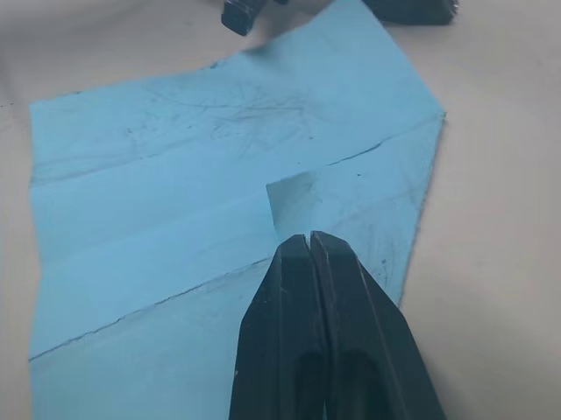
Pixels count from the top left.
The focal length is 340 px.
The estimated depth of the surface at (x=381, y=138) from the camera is 0.127 metres.
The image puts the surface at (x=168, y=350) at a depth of 0.089 metres.
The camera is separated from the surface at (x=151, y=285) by 0.098 metres.
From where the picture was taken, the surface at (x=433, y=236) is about 0.106 metres away.
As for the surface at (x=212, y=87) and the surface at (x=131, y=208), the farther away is the surface at (x=212, y=87).
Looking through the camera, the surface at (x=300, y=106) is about 0.140 metres away.
